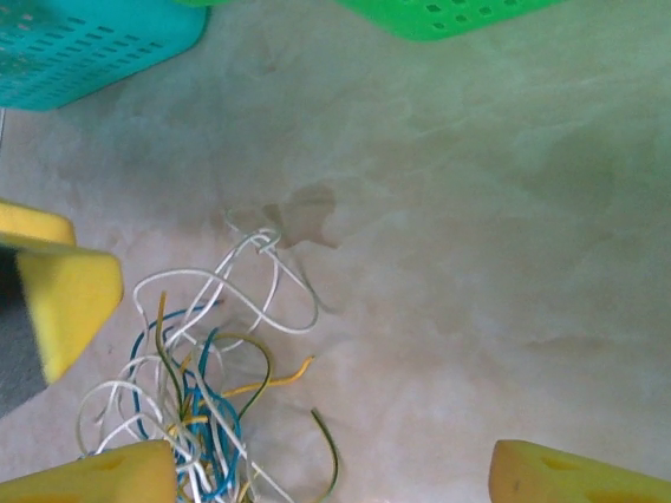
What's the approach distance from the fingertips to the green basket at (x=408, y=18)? 9.6 cm
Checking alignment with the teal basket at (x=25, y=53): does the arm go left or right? left
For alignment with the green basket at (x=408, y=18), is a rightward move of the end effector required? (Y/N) Y
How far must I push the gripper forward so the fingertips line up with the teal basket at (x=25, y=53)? 19.4 cm
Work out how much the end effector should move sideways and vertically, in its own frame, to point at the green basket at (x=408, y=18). right: 2.4 cm; up: 8.6 cm
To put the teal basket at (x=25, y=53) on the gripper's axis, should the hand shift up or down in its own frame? up
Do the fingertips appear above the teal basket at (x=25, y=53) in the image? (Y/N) N
